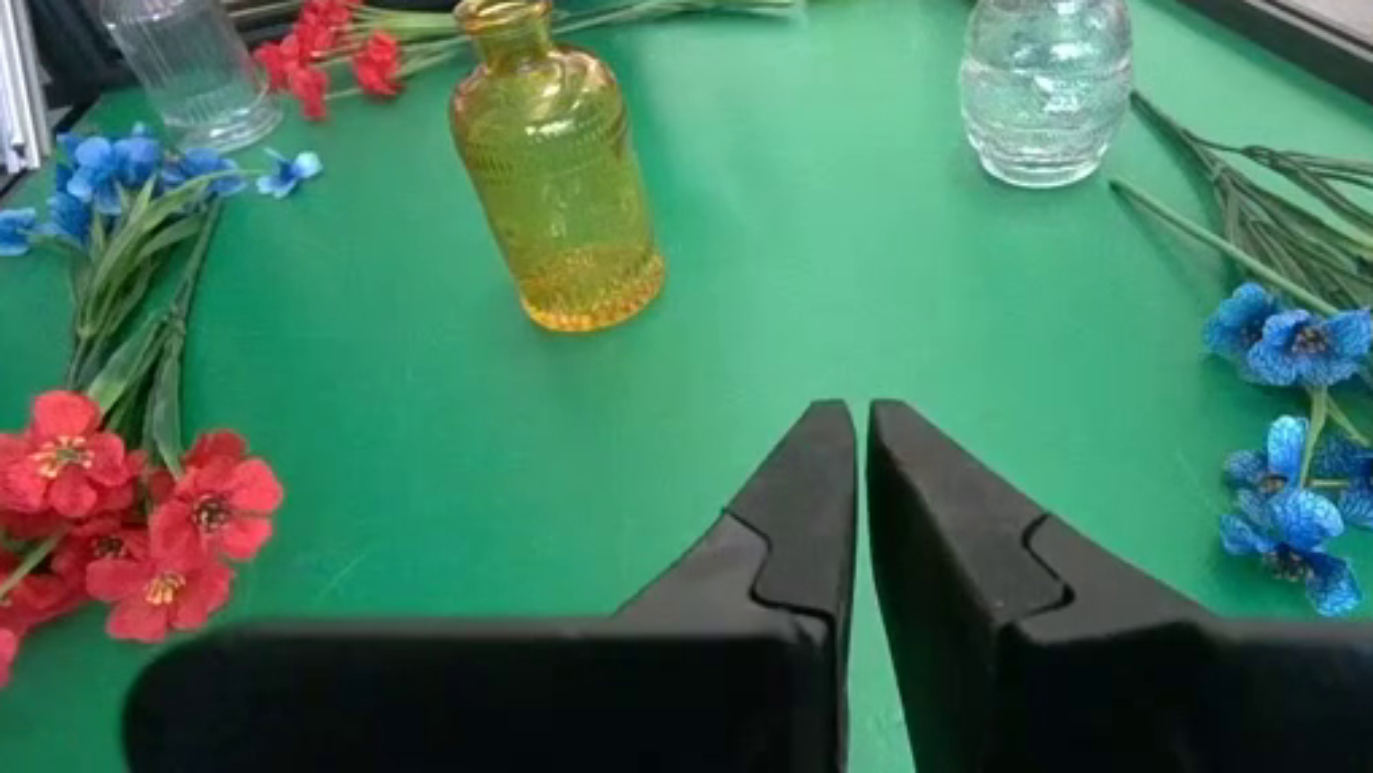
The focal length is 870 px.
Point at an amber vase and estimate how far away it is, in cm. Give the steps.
Position in the image: (537, 103)
Endpoints: (475, 183), (628, 132)
Size in the image = √((628 − 475)² + (183 − 132)²) = 161 px
Actual size ≈ 5.9 cm
Distance from the camera = focal length × actual size ÷ size in the image = 870 × 5.9 ÷ 161 = 31.9 cm
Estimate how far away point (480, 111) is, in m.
0.299
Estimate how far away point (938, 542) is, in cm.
7.1
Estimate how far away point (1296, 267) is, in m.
0.315
